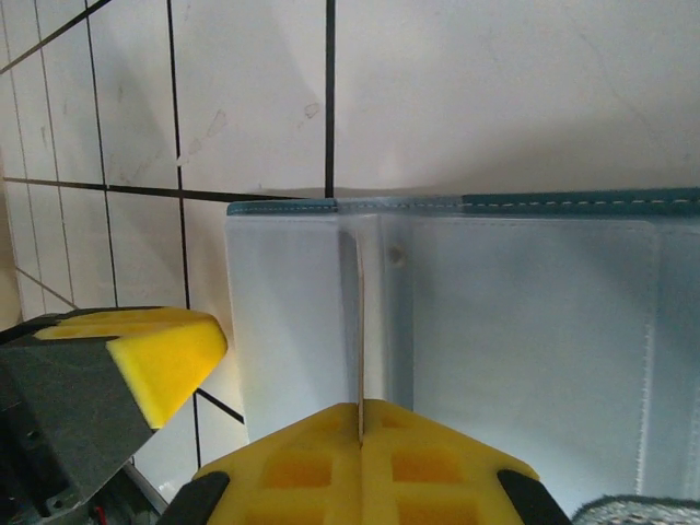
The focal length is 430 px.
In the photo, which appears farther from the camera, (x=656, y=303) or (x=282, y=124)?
(x=282, y=124)

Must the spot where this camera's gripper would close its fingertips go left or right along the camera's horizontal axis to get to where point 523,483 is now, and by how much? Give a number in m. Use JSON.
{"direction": "right", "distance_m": 0.022}

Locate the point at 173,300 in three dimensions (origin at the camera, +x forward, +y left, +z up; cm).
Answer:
(22.7, 9.3, -1.7)

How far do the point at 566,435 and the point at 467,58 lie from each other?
0.09 meters

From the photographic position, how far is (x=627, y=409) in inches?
3.21

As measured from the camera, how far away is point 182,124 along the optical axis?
19.4cm

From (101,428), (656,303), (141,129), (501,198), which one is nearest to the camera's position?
(656,303)

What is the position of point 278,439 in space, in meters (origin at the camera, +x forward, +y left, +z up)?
(0.074, 0.012, -0.029)

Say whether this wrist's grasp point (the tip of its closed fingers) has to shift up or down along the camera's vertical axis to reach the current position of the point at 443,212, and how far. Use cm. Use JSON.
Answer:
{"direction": "up", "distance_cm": 4.8}

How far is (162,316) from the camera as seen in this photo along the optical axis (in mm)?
172

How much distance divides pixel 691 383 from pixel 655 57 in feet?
0.19

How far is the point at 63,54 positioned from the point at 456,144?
11.88 inches

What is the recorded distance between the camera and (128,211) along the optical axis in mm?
250

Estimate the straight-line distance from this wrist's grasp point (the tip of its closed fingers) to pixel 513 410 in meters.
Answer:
0.04

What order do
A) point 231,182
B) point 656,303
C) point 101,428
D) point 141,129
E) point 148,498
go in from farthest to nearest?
point 148,498 > point 141,129 > point 231,182 > point 101,428 > point 656,303

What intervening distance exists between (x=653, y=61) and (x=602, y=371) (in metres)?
0.06

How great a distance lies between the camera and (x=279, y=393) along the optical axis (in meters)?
0.15

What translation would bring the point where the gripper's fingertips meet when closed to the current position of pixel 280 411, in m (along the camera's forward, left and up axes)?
(0.062, 0.027, -0.018)

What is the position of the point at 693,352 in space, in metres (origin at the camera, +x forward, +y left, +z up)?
(0.074, -0.059, -0.015)

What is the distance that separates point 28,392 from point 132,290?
0.13m

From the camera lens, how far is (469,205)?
10.3 centimetres

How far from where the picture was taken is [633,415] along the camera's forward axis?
0.08 meters

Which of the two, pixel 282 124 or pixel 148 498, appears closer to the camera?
pixel 282 124

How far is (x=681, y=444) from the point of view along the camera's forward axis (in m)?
0.08

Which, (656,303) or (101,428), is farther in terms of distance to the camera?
(101,428)

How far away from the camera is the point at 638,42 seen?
0.259 feet

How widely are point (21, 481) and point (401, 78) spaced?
17.7 centimetres
